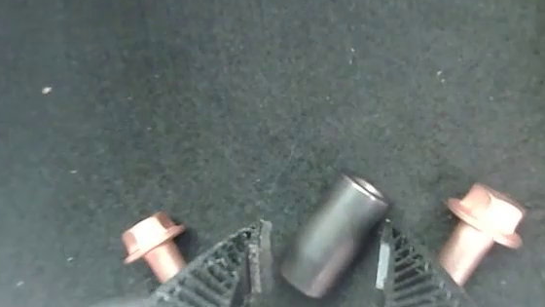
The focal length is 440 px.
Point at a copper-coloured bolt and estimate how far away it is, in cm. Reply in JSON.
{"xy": [479, 226], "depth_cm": 11.2}
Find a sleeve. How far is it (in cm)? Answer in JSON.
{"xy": [331, 230], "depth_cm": 12.4}
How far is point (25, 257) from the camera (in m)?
0.179
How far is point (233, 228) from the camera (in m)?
0.147
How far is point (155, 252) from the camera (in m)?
0.141
